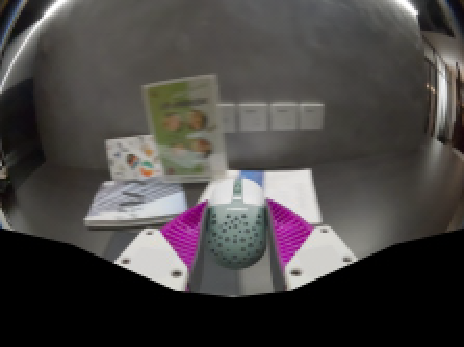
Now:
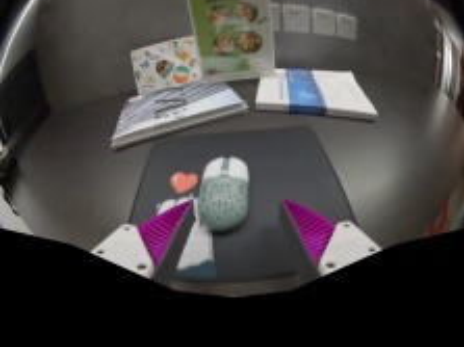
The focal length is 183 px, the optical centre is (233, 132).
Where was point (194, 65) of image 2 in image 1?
[158, 162]
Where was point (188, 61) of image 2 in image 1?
[153, 157]
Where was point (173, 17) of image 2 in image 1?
[140, 114]
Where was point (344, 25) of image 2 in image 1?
[308, 115]
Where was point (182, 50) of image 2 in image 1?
[147, 147]
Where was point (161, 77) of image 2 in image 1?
[130, 168]
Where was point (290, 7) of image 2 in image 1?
[246, 105]
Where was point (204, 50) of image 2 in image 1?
[163, 152]
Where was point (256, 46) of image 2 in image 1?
[207, 152]
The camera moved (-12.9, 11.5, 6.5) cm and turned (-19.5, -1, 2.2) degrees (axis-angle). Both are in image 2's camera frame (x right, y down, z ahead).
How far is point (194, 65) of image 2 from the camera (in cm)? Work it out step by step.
Same point in image 1: (158, 162)
Lens distortion: too large to triangulate
Depth ≈ 52.0 cm
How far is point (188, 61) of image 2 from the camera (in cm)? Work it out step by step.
Same point in image 1: (153, 157)
Lens distortion: too large to triangulate
Depth ≈ 51.1 cm
